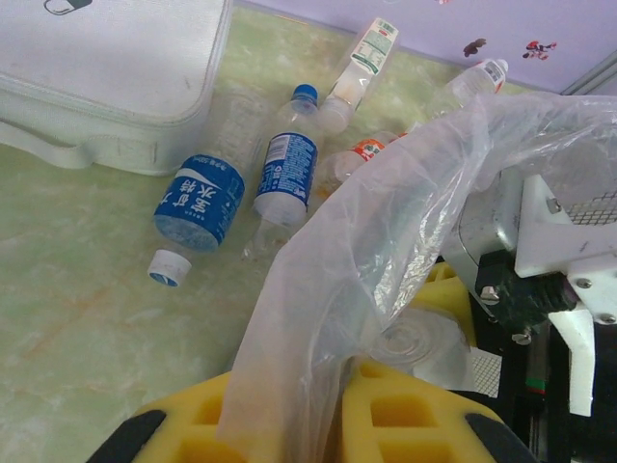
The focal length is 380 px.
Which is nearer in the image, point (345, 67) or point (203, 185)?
point (203, 185)

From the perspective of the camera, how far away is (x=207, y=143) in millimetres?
362

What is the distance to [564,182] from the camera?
133mm

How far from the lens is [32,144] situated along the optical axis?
305 millimetres

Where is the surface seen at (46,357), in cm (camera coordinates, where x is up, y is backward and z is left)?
(-9.7, -28.7, 20.0)

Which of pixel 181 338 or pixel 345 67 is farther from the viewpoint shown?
pixel 345 67

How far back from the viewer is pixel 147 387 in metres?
0.305

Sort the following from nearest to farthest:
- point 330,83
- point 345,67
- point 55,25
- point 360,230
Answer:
1. point 360,230
2. point 55,25
3. point 345,67
4. point 330,83

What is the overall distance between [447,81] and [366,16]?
0.178 m

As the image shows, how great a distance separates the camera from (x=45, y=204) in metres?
0.330

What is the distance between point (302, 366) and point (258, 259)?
1.054 feet

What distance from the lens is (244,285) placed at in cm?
37.0

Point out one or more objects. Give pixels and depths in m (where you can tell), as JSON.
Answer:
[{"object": "crinkly clear bag", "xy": [386, 222]}, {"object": "green table", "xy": [88, 348], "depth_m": 0.299}]

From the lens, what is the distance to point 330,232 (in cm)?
8.7

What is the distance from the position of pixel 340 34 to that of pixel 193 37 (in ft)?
1.040

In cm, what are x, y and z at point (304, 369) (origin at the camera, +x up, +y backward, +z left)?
(-2.5, -6.8, 0.1)

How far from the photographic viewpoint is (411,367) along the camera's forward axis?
16.6 centimetres

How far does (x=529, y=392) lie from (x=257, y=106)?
1.151ft
